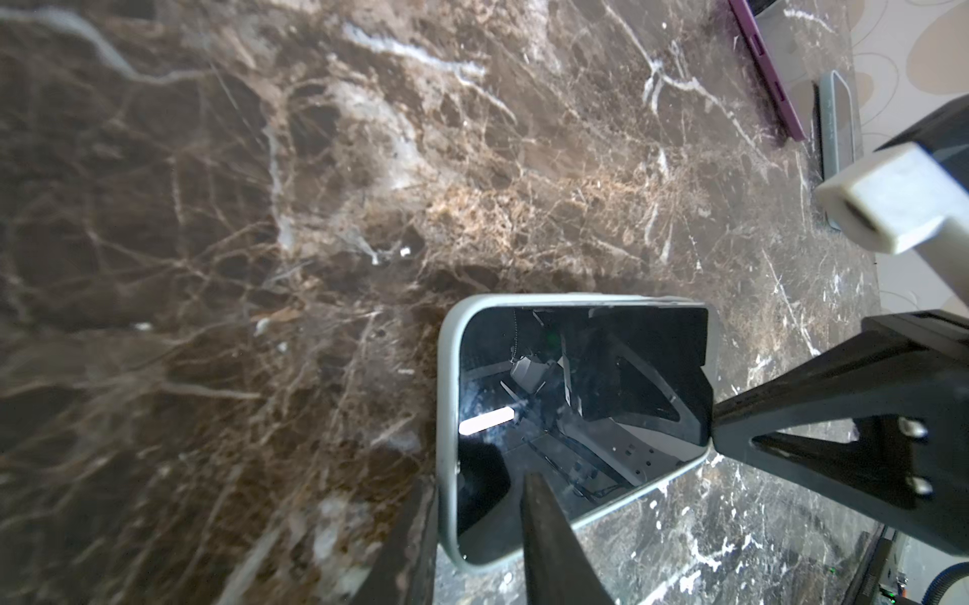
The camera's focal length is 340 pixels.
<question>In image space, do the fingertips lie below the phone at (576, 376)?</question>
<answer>Yes.</answer>
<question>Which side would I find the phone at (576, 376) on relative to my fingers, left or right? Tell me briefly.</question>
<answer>Right.</answer>
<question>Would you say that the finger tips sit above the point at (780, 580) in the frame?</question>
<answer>Yes.</answer>
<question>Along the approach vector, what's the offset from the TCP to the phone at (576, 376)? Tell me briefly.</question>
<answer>Around 3 cm to go.</answer>
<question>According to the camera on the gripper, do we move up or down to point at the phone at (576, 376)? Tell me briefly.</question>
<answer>In the picture, up.</answer>
